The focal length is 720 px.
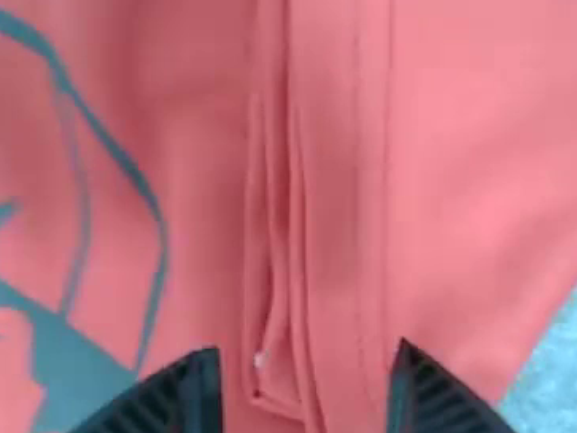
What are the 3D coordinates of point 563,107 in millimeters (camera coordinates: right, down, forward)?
(51, -20, 136)

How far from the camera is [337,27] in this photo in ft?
0.443

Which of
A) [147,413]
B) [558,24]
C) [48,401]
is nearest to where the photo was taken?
[147,413]

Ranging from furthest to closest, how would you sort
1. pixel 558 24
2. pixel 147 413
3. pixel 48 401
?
1. pixel 48 401
2. pixel 558 24
3. pixel 147 413

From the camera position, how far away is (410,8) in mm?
134

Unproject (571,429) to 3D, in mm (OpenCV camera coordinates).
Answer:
(64, 48, 164)

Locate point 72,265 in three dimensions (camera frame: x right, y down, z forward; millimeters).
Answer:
(-46, 10, 151)

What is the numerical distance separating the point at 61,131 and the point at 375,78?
6.4 cm

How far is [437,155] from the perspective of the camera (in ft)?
0.453

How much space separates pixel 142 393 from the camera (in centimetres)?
11.4

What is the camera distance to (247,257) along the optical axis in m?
0.147

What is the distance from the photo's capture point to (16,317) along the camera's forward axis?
154 millimetres

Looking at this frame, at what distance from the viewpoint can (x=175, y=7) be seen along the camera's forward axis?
140 millimetres

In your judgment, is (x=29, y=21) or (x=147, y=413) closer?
(x=147, y=413)

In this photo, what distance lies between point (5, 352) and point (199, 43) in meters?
0.079

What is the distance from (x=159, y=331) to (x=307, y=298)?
34 millimetres

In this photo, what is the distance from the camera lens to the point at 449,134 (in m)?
0.137

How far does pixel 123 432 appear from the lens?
104mm

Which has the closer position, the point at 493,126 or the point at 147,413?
the point at 147,413

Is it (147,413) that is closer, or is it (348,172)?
(147,413)

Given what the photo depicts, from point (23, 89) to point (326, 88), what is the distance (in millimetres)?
63
